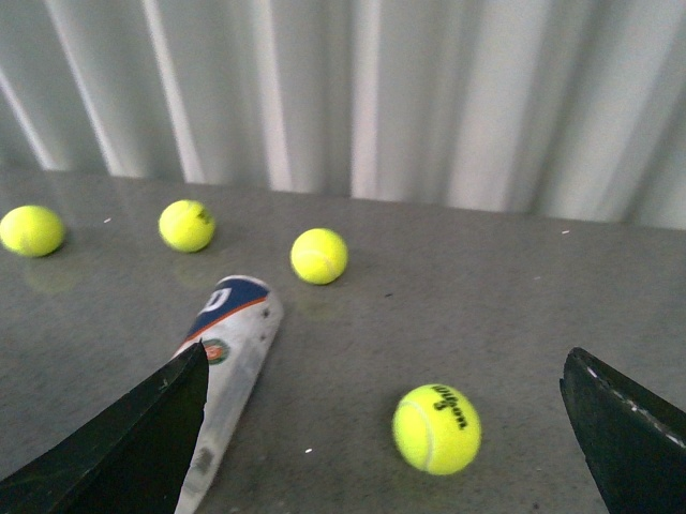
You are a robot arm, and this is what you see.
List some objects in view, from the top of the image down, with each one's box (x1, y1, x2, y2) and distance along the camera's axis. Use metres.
1. gray curtain: [0, 0, 686, 228], 0.591 m
2. yellow tennis ball: [159, 199, 215, 253], 0.542 m
3. yellow tennis ball: [0, 206, 65, 257], 0.533 m
4. yellow tennis ball: [290, 228, 348, 285], 0.492 m
5. yellow tennis ball: [392, 384, 481, 475], 0.309 m

